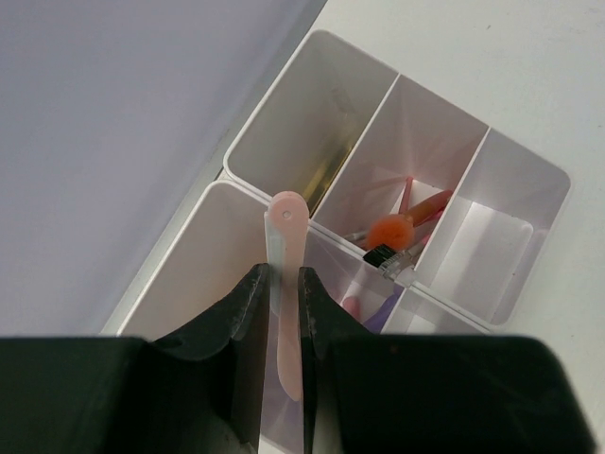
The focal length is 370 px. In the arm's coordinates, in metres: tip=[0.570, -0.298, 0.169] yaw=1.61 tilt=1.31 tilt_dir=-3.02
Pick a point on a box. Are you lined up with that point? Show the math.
Box: at (285, 124)
Going straight down, the gripper lands at: (285, 274)
Offset right in the picture: about -0.008 m
Offset up in the picture: about 0.093 m
Picture right, in the arm's axes = (cos(yaw), sin(yaw)) = (cos(1.61), sin(1.61)) = (-0.039, 0.999)
Picture up, in the arm's axes = (-sin(yaw), cos(yaw)) = (-0.999, -0.039)
Move = offset right * picture right + offset up * picture up = -0.008 * (-0.039, 0.999) + 0.093 * (-0.999, -0.039) = (-0.093, -0.012) m
Target = tip + move = (0.570, -0.298) + (-0.093, -0.012) = (0.477, -0.310) m
Distance to move = sqrt((-0.093)^2 + (-0.012)^2) = 0.094 m
Lined up (within 0.02 m)? 0.094 >= 0.02, so no
